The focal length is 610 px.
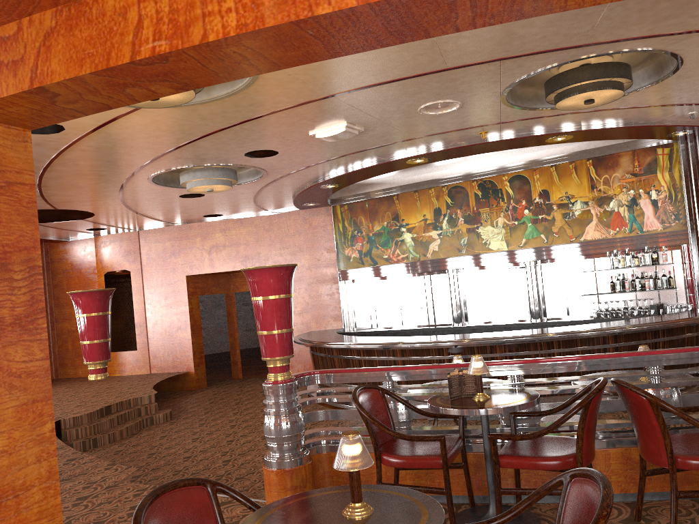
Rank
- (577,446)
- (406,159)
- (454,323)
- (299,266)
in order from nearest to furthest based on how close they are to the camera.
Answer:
(577,446), (406,159), (454,323), (299,266)

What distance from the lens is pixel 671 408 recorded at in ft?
9.45

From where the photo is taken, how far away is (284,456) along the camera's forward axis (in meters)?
3.90

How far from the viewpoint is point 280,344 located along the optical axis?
13.0 feet

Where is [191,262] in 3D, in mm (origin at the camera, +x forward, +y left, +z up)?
(12986, 3390, 173)

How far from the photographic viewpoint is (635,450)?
3.61 m

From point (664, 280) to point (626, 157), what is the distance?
197cm

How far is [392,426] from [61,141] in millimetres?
4592

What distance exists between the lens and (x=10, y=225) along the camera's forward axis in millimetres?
1915

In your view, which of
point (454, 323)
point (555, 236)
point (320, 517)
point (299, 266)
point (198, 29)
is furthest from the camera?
point (299, 266)

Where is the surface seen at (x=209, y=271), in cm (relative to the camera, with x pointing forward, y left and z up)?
(1295, 300, -2)

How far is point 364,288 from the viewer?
483 inches

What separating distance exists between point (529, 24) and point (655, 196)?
235 inches

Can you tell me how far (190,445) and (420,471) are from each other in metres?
4.78

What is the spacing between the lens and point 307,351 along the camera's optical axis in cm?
1245

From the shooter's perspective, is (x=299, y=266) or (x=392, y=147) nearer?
(x=392, y=147)

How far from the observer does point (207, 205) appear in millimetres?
11073

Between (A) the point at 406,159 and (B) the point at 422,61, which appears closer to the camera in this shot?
(B) the point at 422,61

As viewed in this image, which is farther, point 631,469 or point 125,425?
point 125,425

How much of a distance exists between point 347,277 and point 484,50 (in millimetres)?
7734

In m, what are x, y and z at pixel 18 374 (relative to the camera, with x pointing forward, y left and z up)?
(1.89, 1.03, -0.32)

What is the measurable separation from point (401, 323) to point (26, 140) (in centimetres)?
1016

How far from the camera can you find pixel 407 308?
11767mm
